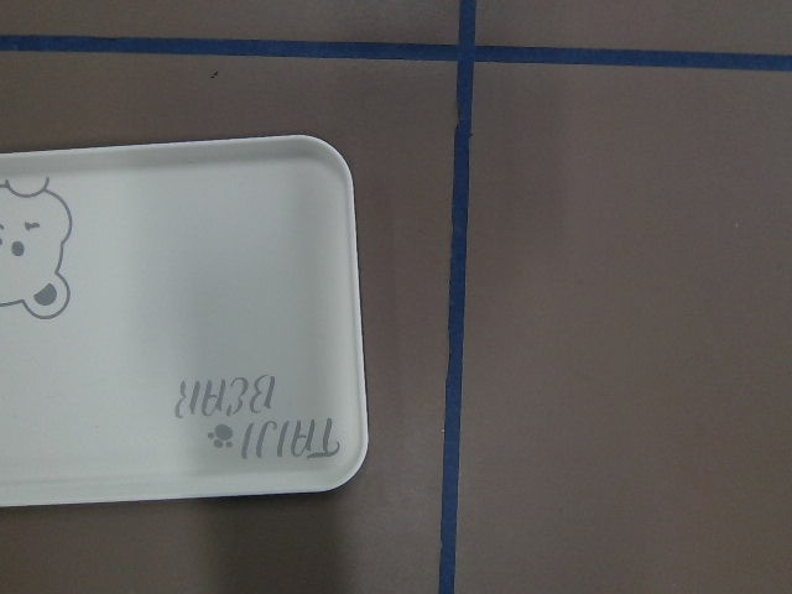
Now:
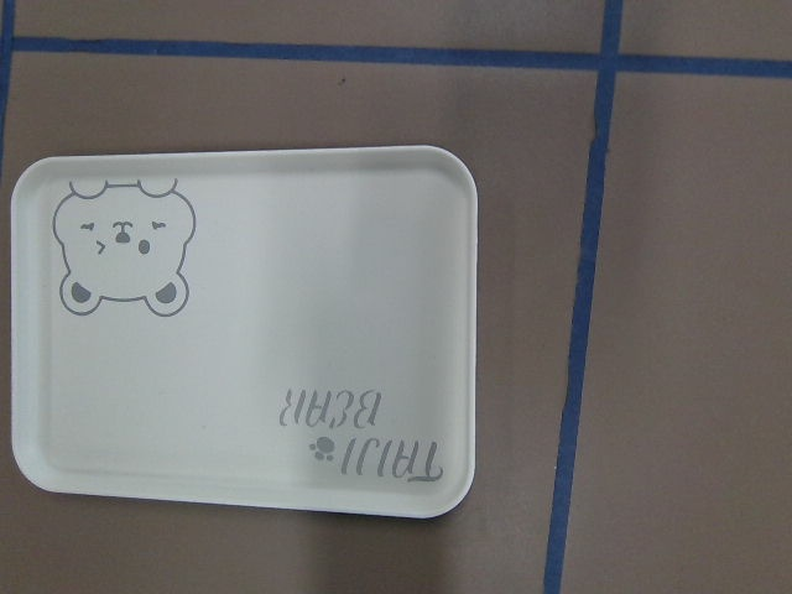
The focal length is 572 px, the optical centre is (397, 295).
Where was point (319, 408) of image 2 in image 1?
[215, 397]
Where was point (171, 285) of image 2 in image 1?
[50, 286]
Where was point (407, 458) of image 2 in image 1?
[305, 437]
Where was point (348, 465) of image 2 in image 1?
[247, 450]
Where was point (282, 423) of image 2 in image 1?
[178, 415]
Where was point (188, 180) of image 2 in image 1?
[61, 177]
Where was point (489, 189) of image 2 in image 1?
[365, 175]
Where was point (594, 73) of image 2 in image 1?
[454, 63]
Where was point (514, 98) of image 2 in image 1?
[382, 88]
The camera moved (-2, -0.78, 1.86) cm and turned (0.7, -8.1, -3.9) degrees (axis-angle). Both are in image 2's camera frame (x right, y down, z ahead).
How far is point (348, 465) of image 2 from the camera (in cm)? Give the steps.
In image 1: (247, 450)
Lens distortion: small
Corrected for the turn = (247, 450) rotated by (-0.7, 8.1, 3.9) degrees = (320, 446)
Parallax in x = 320 - 348 = -28 px
Pixels from centre = 320 - 397 = -77 px
Depth = (focal length * move right - pixels from centre * move ahead) / parallax = (572 * (-2) - (-77) * 1.86) / (-28) = (-1144 - (-143.22)) / (-28) = -1000.78 / (-28) = 35.7 cm
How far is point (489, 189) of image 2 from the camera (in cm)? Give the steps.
In image 1: (365, 175)
Lens distortion: small
Corrected for the turn = (365, 175) rotated by (-0.7, 8.1, 3.9) degrees = (454, 183)
Parallax in x = 454 - 489 = -35 px
Pixels from centre = 454 - 397 = 57 px
Depth = (focal length * move right - pixels from centre * move ahead) / parallax = (572 * (-2) - 57 * 1.86) / (-35) = (-1144 - 106.02) / (-35) = -1250.02 / (-35) = 35.7 cm
